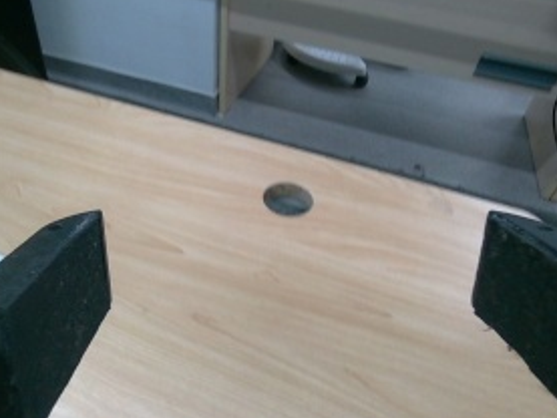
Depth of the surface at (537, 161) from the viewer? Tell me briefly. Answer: 1.61 meters, roughly.
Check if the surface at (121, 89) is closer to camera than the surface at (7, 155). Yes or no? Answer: no
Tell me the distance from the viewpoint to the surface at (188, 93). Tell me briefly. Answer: About 1.63 meters.
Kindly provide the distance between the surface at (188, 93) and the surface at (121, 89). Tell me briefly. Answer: It comes to 0.29 meters.
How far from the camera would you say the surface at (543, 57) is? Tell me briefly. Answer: 1.23 meters from the camera.
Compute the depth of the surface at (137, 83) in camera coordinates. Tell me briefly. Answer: It's 1.66 meters away.
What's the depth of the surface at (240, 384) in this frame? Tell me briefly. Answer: Close to 0.29 meters.
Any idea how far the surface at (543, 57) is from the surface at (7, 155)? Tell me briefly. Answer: ~1.33 meters
